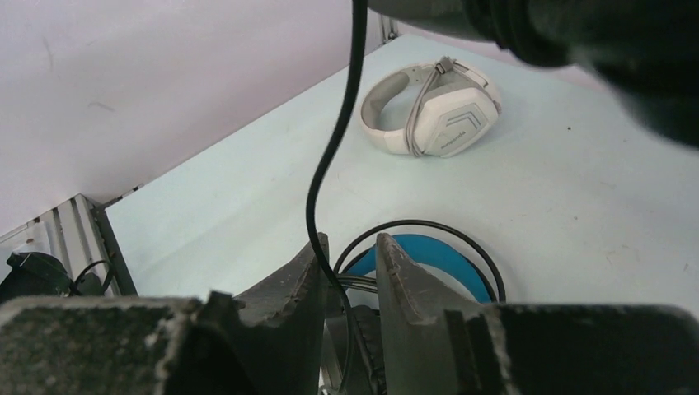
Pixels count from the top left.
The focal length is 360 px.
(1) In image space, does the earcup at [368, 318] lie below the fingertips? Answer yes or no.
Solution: Yes.
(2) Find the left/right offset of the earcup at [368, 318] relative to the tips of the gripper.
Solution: The horizontal offset in the image from the tool tip to the earcup at [368, 318] is 0.5 inches to the right.
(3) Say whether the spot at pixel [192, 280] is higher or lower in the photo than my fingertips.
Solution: In the photo, the spot at pixel [192, 280] appears lower than the fingertips.
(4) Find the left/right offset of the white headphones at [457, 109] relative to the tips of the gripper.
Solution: The horizontal offset in the image from the tool tip to the white headphones at [457, 109] is 5.3 inches to the right.
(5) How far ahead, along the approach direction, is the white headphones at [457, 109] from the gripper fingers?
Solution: The forward offset of the white headphones at [457, 109] from the gripper's fingertips along the gripper's axis is 11.4 inches.
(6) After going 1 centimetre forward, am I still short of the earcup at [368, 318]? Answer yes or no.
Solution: Yes
